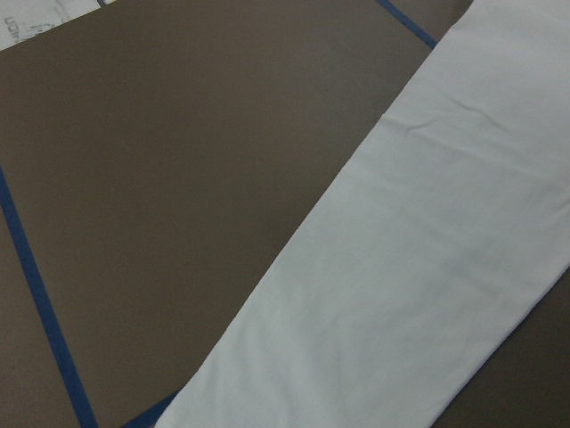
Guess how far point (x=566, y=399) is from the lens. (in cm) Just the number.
25.3
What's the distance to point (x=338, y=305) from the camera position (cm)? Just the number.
28.7
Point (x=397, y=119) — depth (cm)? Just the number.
35.7
